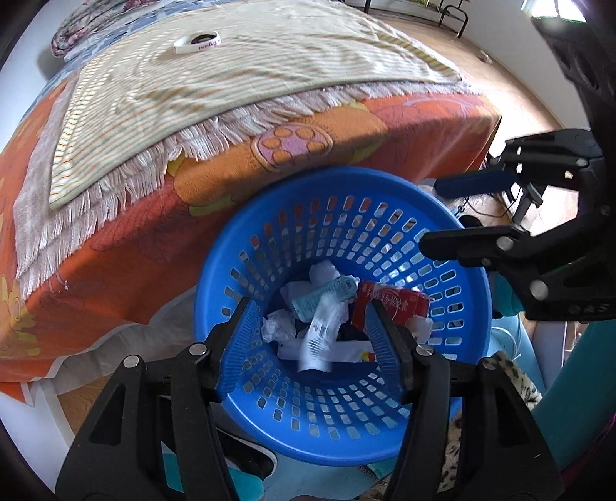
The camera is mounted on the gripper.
est. distance the surface at 313,135 to the surface at 331,202 ... 94 mm
distance camera to the surface at 313,135 ... 153 mm
the surface at 331,202 range from camera ... 239 mm
nearest pick (the surface at 402,306, the surface at 463,316) ... The surface at 463,316
